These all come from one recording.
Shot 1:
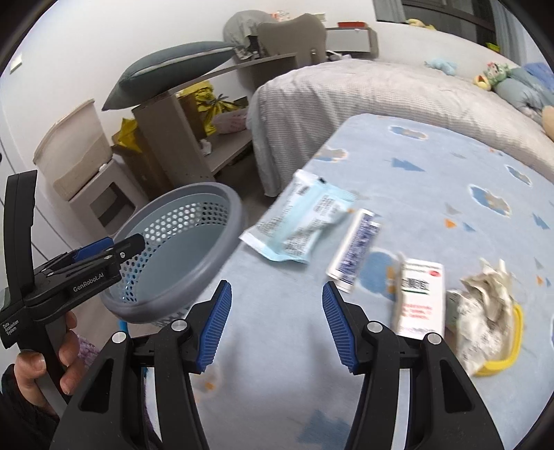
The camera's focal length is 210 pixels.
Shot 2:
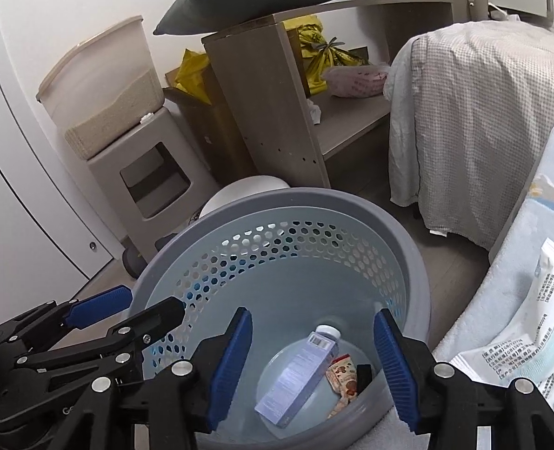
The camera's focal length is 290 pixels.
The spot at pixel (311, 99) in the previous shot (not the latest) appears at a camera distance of 49.3 cm.
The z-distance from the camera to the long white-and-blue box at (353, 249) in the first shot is 18.3 cm.
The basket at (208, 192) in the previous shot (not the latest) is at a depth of 35.8 cm.
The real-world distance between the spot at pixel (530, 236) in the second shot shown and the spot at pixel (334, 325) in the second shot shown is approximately 30.5 cm.
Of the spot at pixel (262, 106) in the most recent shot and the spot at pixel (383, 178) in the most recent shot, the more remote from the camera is the spot at pixel (383, 178) in the most recent shot.
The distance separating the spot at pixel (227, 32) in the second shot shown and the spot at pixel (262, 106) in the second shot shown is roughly 19.5 cm.
